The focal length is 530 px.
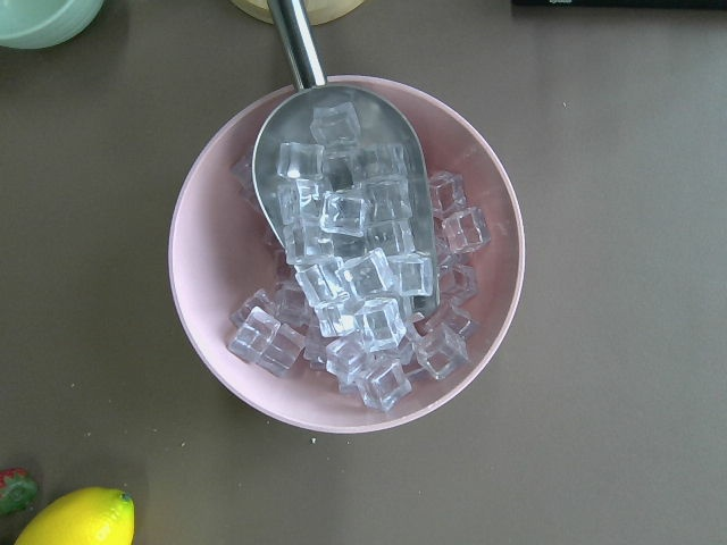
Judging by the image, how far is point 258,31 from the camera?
404 millimetres

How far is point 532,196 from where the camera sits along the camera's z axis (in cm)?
38.0

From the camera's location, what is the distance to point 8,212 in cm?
41.2

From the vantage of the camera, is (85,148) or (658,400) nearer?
(658,400)

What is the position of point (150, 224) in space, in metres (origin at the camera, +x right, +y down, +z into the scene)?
(-0.164, -0.036, 0.403)

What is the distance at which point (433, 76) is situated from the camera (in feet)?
1.28

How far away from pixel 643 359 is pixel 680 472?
0.08m

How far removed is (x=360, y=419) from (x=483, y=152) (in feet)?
0.54

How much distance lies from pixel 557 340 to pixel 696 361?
0.10m

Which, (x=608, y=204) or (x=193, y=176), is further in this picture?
(x=608, y=204)

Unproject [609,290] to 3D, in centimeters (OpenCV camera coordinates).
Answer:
(17.4, 1.4, 37.3)

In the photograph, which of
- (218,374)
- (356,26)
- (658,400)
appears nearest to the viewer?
(218,374)

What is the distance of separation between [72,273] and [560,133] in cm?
38.3

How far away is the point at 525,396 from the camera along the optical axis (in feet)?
1.23

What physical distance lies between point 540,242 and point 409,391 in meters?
0.15

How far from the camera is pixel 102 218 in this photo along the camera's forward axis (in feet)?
1.33

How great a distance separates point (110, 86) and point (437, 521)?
0.41 m

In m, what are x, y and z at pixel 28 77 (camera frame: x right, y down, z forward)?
(-0.267, -0.154, 0.416)

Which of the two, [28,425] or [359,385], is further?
[28,425]

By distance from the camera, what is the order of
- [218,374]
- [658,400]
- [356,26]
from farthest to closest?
1. [356,26]
2. [658,400]
3. [218,374]

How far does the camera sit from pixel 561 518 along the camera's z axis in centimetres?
36.8

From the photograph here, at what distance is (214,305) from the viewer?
1.068 feet

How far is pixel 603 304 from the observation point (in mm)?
373
